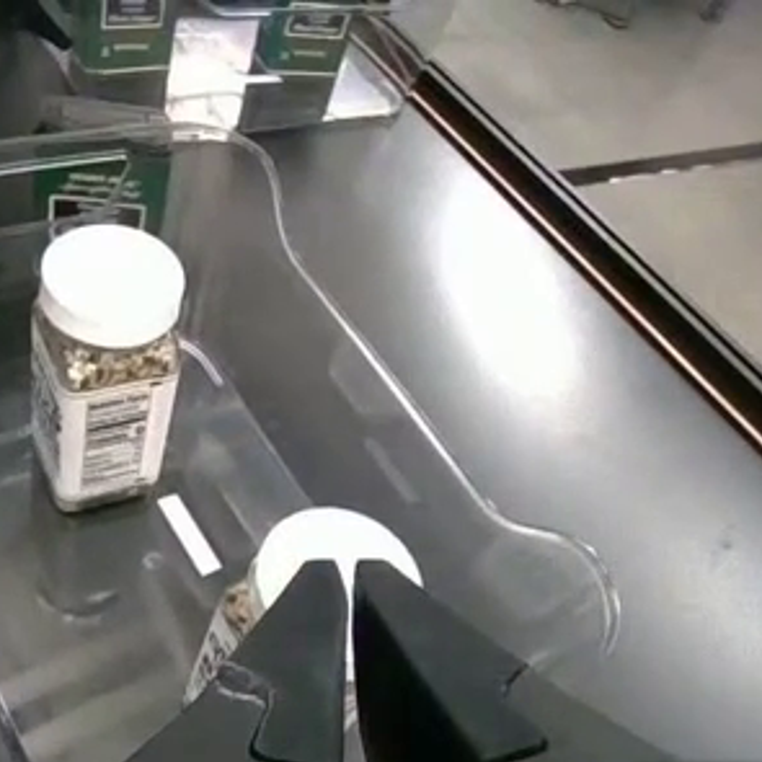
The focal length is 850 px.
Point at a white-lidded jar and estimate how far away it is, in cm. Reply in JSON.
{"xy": [112, 272], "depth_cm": 27.0}
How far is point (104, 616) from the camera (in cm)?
31.7
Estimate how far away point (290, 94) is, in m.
0.550
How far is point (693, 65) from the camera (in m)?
2.986
